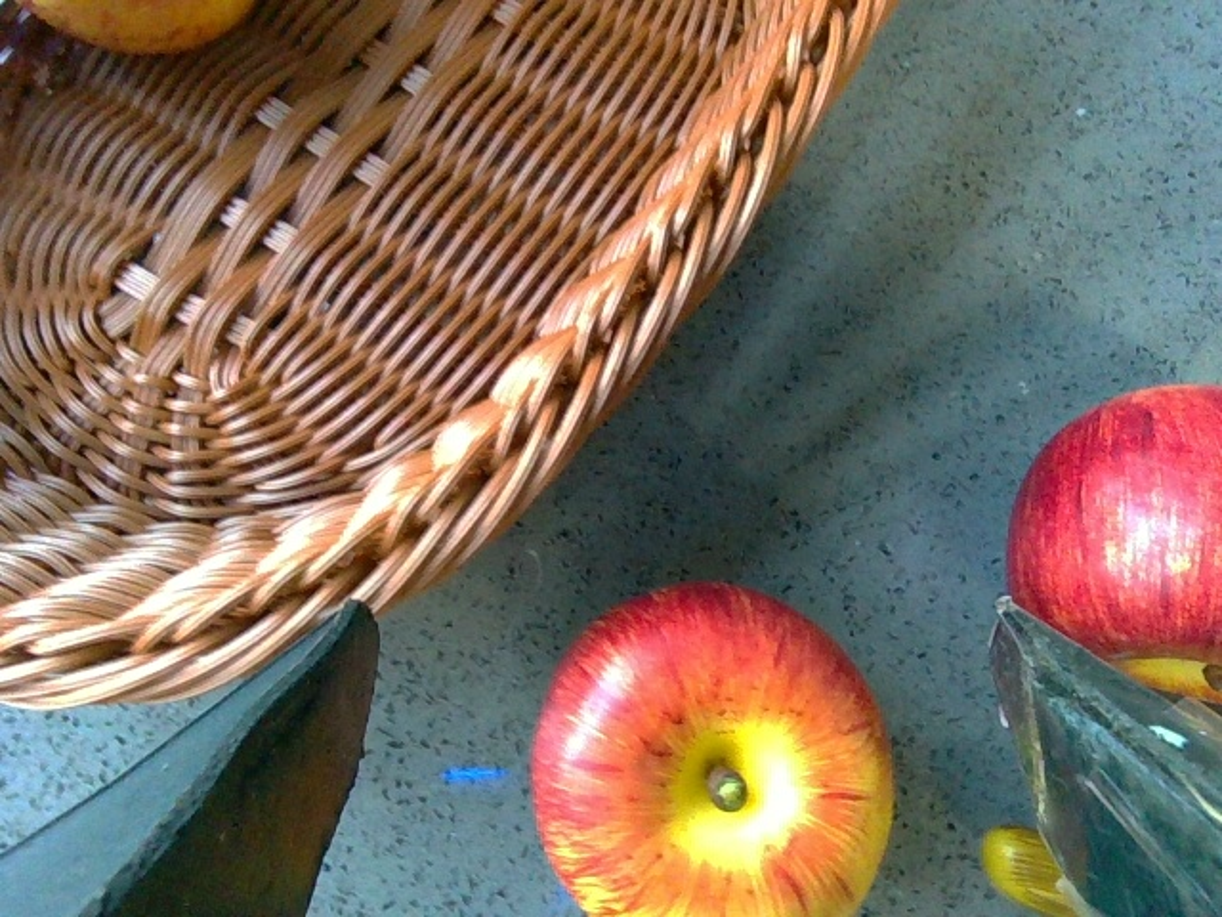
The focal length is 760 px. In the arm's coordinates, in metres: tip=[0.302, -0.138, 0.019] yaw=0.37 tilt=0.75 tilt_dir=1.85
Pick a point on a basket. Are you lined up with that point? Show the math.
Basket: at (346, 258)
Spot straight below the gripper: (632, 631)
Error right in the picture ≈ -0.073 m
Error up in the picture ≈ 0.097 m
Picture right, in the arm's axes = (cos(yaw), sin(yaw)) = (cos(0.37), sin(0.37)) = (0.932, 0.362)
Picture up, in the arm's axes = (-sin(yaw), cos(yaw)) = (-0.362, 0.932)
Move = error right · picture right + error up · picture up = -0.073 · (0.932, 0.362) + 0.097 · (-0.362, 0.932) = (-0.103, 0.064) m
New position = tip + move = (0.302, -0.138) + (-0.103, 0.064) = (0.199, -0.074) m
Length of the move = √((-0.103)² + 0.064²) = 0.121 m
Lined up (within 0.02 m)? 0.121 ≥ 0.02, so no
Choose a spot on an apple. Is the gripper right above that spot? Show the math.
Apple: at (711, 759)
Spot straight below the gripper: (632, 631)
Error right in the picture ≈ 0.014 m
Error up in the picture ≈ -0.023 m
Picture right, in the arm's axes = (cos(yaw), sin(yaw)) = (cos(0.37), sin(0.37)) = (0.932, 0.362)
Picture up, in the arm's axes = (-sin(yaw), cos(yaw)) = (-0.362, 0.932)
Move = error right · picture right + error up · picture up = 0.014 · (0.932, 0.362) + (-0.023) · (-0.362, 0.932) = (0.021, -0.016) m
New position = tip + move = (0.302, -0.138) + (0.021, -0.016) = (0.323, -0.154) m
Length of the move = √(0.021² + (-0.016)²) = 0.026 m
Lined up (within 0.02 m)? 0.026 ≥ 0.02, so no
